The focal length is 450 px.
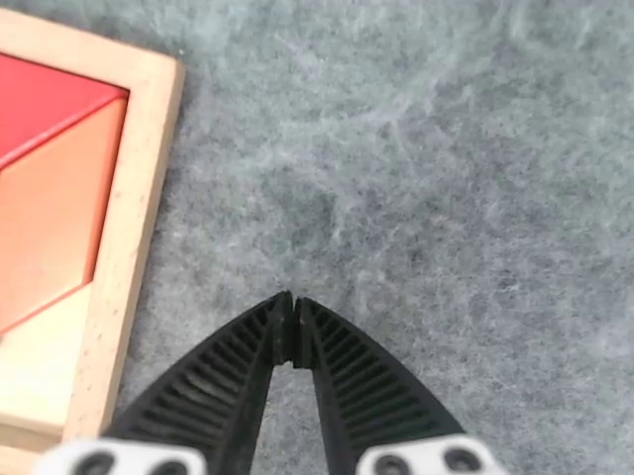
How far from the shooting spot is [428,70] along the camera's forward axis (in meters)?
0.119

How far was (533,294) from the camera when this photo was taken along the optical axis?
130mm

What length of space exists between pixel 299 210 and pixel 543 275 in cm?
7.2

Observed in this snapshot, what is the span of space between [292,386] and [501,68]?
0.105m

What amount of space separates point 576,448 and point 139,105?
6.27 inches

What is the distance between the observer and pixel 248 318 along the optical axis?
112 millimetres

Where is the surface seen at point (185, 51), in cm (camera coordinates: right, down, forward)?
(-3.3, -4.7, 11.7)

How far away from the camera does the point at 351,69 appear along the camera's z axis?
0.390 feet

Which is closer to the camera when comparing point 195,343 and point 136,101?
point 136,101

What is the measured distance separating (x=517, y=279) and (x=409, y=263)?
0.032m

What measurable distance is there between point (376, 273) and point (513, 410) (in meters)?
0.060

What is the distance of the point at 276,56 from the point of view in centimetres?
11.8

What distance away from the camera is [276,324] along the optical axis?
11.2 centimetres

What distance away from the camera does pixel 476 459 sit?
7.4 centimetres

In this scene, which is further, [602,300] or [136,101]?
[602,300]

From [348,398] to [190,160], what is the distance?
7.3cm

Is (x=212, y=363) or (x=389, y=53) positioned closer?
(x=212, y=363)

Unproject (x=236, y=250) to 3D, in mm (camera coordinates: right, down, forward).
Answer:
(-21, 5, 126)

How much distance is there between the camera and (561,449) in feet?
0.452

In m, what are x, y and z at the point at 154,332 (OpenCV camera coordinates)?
(-0.045, 0.029, 0.130)

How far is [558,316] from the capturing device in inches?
5.16
